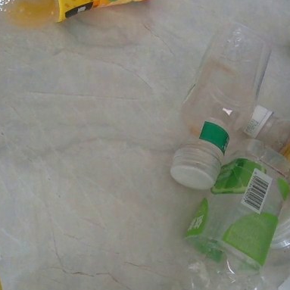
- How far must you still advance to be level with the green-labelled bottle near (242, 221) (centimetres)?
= 11.1
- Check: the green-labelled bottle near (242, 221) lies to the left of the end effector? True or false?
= false
